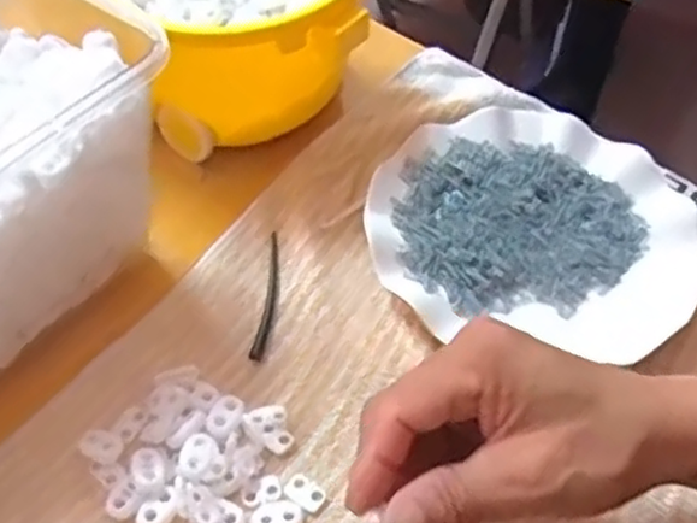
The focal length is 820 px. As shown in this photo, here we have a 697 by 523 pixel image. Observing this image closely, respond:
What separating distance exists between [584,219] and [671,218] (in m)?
0.052

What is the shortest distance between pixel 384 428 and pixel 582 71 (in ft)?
4.379

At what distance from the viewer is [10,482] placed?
38.4 centimetres

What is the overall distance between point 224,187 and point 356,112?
0.355 feet

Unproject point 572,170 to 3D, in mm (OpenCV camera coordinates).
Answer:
(136, -55, 500)

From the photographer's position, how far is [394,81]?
0.571m

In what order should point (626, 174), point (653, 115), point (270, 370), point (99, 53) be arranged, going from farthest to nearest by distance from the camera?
point (653, 115)
point (626, 174)
point (270, 370)
point (99, 53)

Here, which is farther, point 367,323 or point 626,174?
point 626,174

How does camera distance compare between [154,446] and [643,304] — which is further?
[643,304]

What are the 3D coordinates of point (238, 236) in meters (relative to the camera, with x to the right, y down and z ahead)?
(-0.063, -0.014, 0.472)

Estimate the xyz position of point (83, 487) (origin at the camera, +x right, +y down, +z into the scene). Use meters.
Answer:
(-0.124, 0.105, 0.384)

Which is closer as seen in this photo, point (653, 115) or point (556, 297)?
point (556, 297)

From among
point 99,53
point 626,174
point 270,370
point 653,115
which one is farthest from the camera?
point 653,115

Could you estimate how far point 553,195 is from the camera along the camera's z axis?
48.6 cm

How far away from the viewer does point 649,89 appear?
60.63 inches

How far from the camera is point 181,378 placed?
40.5 centimetres

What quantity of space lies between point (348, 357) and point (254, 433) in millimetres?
64

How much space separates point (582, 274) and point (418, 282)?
9.3 centimetres

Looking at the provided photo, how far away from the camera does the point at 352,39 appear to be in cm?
47.7

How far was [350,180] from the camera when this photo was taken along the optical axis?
19.71 inches

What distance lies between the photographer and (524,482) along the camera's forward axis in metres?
0.291

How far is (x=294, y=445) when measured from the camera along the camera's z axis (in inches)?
15.48

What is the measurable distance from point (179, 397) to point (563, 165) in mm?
268
